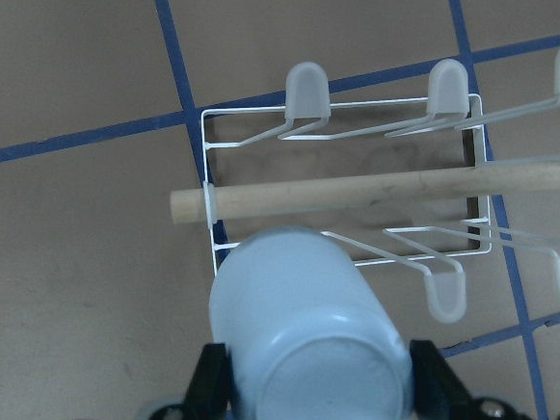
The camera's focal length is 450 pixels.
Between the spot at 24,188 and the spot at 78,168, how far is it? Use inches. 1.6 inches
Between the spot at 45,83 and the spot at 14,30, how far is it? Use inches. 1.8 inches
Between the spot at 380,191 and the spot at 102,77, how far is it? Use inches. 9.9 inches
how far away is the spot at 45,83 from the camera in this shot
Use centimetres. 33.6 centimetres
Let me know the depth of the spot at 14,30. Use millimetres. 332 millimetres
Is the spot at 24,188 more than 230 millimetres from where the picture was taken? yes
